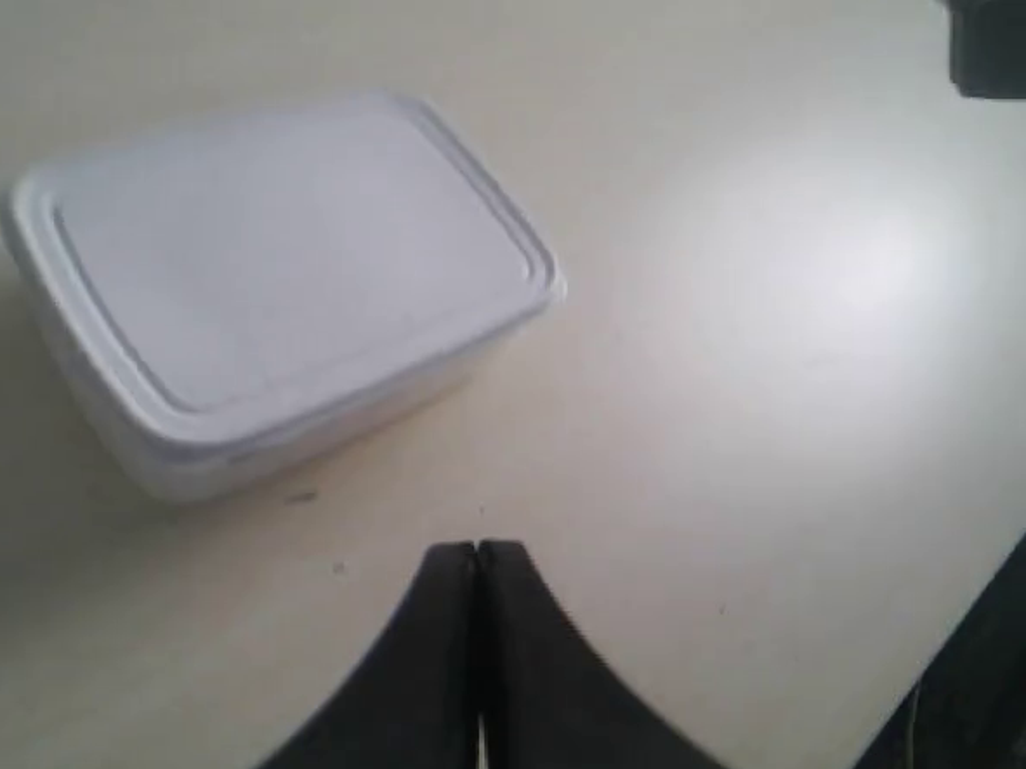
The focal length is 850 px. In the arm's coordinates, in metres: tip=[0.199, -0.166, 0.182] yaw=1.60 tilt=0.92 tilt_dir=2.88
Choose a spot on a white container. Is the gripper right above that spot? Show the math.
White container: at (273, 278)
Going straight down, the gripper lands at: (258, 749)
Gap right in the image ≈ -0.021 m
Gap up in the image ≈ 0.150 m
Image right, in the arm's axes = (cos(yaw), sin(yaw)) = (cos(1.60), sin(1.60)) = (-0.029, 1.000)
Image up, in the arm's axes = (-sin(yaw), cos(yaw)) = (-1.000, -0.029)
Move = gap right · image right + gap up · image up = -0.021 · (-0.029, 1.000) + 0.150 · (-1.000, -0.029) = (-0.149, -0.025) m
Target = tip + move = (0.199, -0.166) + (-0.149, -0.025) = (0.050, -0.191) m
Distance to move = √((-0.149)² + (-0.025)²) = 0.151 m
Lined up (within 0.02 m)? 0.151 ≥ 0.02, so no
